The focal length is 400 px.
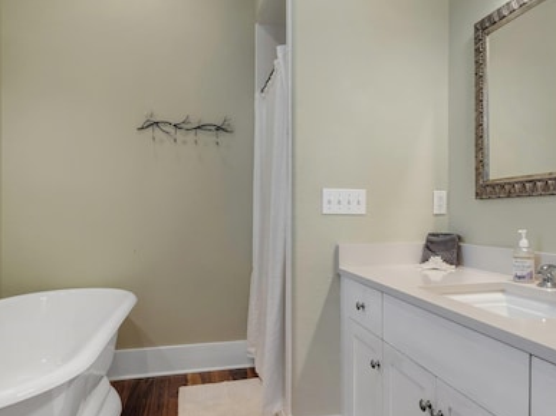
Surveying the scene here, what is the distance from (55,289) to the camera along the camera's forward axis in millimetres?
2673

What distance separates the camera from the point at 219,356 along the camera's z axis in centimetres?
284

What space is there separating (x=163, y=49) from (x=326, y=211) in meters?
1.83

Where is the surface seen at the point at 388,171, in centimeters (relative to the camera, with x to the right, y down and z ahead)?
(52, -17, 180)

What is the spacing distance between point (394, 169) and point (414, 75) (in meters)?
0.47

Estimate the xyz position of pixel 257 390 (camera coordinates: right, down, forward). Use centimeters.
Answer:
(-11, 112, 244)

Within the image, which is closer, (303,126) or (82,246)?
(303,126)

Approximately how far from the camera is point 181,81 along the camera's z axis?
2834 millimetres

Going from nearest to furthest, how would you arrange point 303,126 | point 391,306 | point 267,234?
point 391,306
point 303,126
point 267,234

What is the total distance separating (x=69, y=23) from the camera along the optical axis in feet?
8.90

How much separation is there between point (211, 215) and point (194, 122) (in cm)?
67

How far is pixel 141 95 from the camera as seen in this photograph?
9.13 feet

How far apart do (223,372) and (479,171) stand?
212cm

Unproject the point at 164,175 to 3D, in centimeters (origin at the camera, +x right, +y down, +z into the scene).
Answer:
(-77, -22, 283)

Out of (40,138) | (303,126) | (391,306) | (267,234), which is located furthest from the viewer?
(40,138)

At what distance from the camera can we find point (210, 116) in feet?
9.42

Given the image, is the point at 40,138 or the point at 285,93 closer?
the point at 285,93

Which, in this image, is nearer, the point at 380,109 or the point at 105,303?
the point at 380,109

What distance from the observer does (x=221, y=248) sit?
114 inches

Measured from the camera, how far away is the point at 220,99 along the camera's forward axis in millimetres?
2878

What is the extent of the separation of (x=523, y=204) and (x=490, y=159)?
26 centimetres

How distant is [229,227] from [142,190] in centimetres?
63

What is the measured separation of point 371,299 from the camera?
1.44 m
